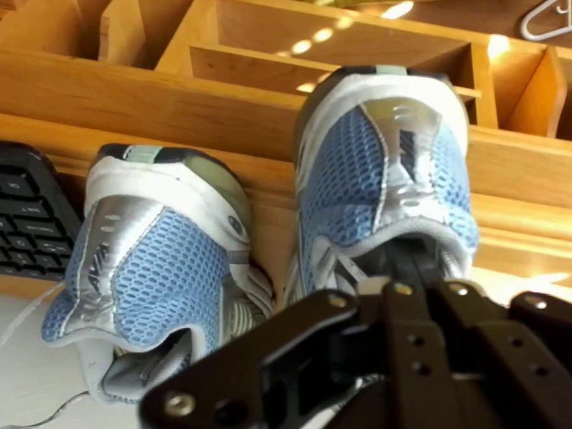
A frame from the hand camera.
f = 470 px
Which one's further back, the point at [286, 22] or the point at [271, 301]?
point at [286, 22]

Depth of the point at [419, 29] minus depth of the point at [129, 170] in mm? Leave out the unit.
232

Say the depth of the point at [29, 178]. In mm, please. Leave out the unit.
272

